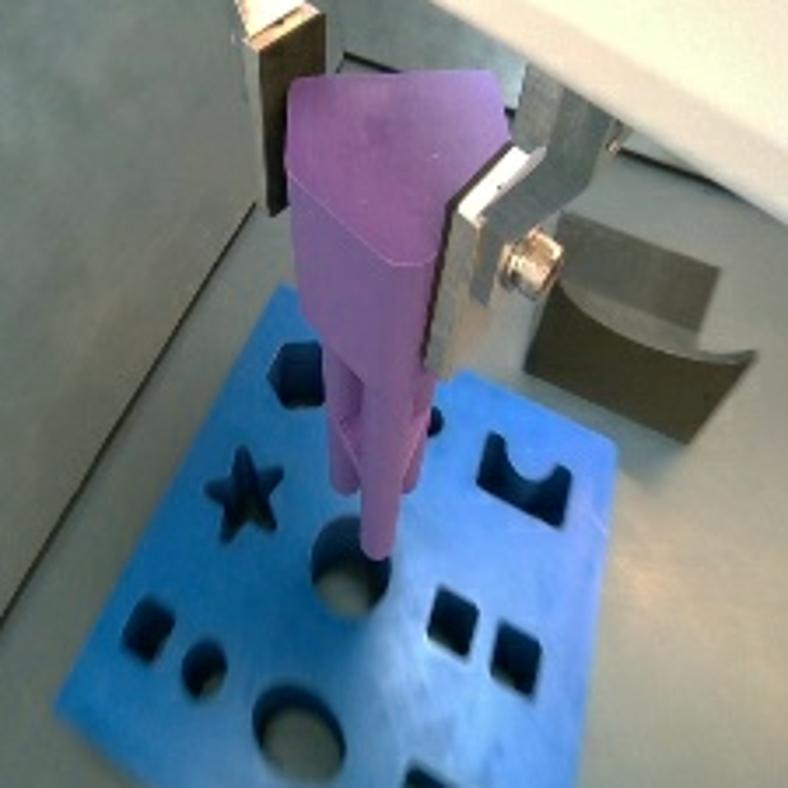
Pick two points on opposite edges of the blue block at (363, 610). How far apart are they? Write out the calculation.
Real size ≈ 22.9 cm
Edges: (155, 512), (583, 714)
Size in pixels = √((583 − 155)² + (714 − 512)²) = 473 px
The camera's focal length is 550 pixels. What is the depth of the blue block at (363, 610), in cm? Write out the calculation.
Depth = focal length × real size ÷ size in pixels = 550 × 22.9 ÷ 473 = 26.6 cm
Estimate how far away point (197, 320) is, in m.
0.43
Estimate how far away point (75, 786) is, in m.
0.28
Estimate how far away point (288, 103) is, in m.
0.14
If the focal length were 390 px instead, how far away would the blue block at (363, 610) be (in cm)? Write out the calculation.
Depth = focal length × real size ÷ size in pixels = 390 × 22.9 ÷ 473 = 18.9 cm
